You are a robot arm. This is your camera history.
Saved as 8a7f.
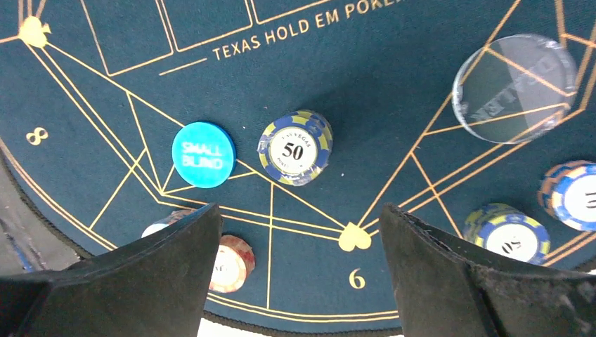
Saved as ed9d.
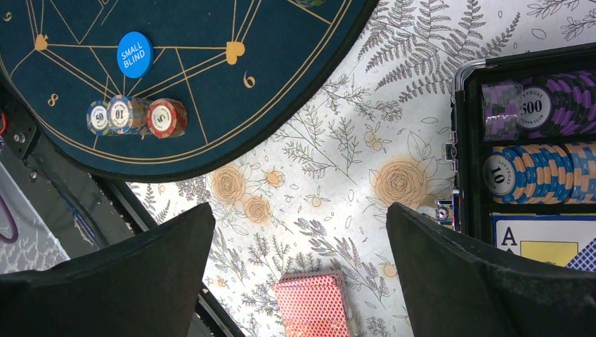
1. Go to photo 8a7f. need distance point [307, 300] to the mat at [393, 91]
About 0.171 m, straight-line.
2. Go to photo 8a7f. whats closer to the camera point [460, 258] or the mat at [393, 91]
It looks like point [460, 258] is nearer.
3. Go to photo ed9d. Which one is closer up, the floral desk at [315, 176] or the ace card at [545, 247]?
I'd say the ace card.
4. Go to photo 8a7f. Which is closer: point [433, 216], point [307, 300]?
Going with point [433, 216].
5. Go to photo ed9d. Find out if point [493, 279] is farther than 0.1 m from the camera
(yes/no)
no
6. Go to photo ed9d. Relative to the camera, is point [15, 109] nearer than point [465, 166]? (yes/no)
no
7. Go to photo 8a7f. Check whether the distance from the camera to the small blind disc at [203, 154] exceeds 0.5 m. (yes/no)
no
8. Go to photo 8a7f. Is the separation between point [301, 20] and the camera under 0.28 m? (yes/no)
yes
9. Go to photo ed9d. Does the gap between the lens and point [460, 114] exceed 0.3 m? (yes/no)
no
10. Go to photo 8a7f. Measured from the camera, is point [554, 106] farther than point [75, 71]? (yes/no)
no
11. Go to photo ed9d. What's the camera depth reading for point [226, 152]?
Maybe 0.311 m.
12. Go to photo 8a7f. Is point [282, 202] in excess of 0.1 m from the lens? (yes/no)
yes
